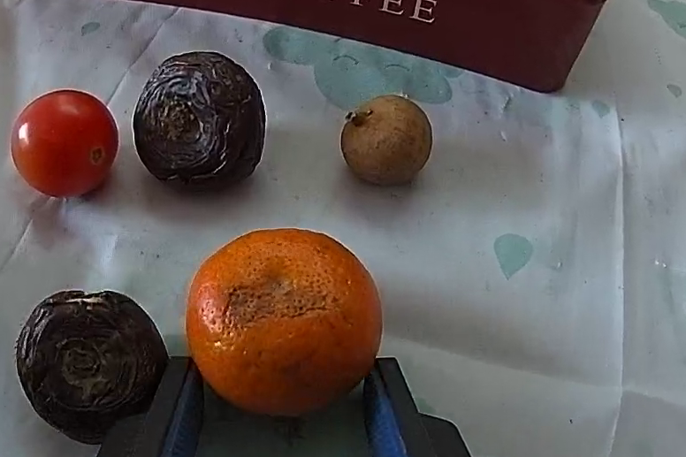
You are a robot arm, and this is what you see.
**If the tomato located at 65,130 is tapped gently on its left side as the camera sees it, so it shifts a bit, are the small brown fruit located at 384,139 and the tomato located at 65,130 closer together or further apart afterwards?**
closer together

**Does nudging the orange located at 282,306 toward the left edge of the picture mean closing in on the tomato located at 65,130 sideways?**
yes

**If y increases upward from the bottom of the image, is the y of the small brown fruit located at 384,139 minus the y of the orange located at 282,306 negative or positive?**
positive

